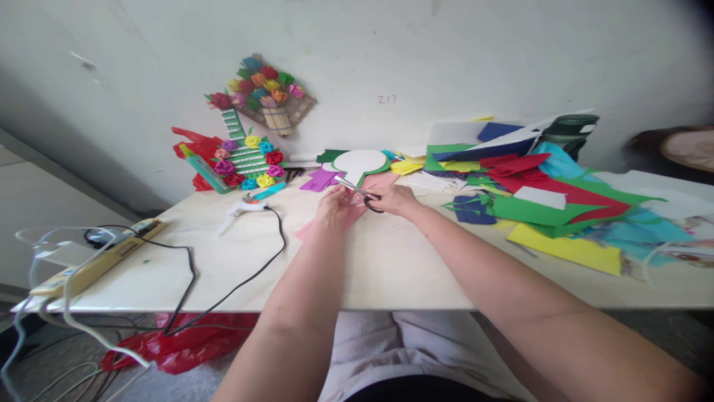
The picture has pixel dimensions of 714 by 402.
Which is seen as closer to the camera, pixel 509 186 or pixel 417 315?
pixel 417 315

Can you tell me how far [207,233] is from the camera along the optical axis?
42.1cm

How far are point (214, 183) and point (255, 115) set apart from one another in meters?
0.376

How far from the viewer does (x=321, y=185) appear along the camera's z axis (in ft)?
1.841

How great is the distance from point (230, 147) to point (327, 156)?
13.03 inches

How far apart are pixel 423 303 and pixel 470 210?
262 mm

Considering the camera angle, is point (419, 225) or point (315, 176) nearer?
point (419, 225)

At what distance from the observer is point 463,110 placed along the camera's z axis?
2.087 ft

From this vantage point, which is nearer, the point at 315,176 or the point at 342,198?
the point at 342,198

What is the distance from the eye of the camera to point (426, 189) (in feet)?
1.540

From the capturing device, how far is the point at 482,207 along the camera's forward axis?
14.57 inches

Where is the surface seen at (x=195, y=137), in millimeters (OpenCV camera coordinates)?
(-501, -263, 560)

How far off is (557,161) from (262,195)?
77.7 cm

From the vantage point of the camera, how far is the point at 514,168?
15.55 inches

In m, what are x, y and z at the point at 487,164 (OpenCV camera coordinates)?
(0.351, -0.118, 0.447)

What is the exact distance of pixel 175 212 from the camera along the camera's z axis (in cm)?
53.8

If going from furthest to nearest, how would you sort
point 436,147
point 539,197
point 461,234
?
point 436,147 > point 539,197 > point 461,234

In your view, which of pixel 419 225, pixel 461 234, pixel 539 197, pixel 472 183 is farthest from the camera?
pixel 472 183

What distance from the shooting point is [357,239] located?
0.344m

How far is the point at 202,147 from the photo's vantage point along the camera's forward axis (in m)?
0.577

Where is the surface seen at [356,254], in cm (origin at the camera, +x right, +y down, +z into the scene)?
(1.0, 13.0, 31.0)

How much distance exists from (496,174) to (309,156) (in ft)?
2.070

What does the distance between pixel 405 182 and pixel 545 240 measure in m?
0.326
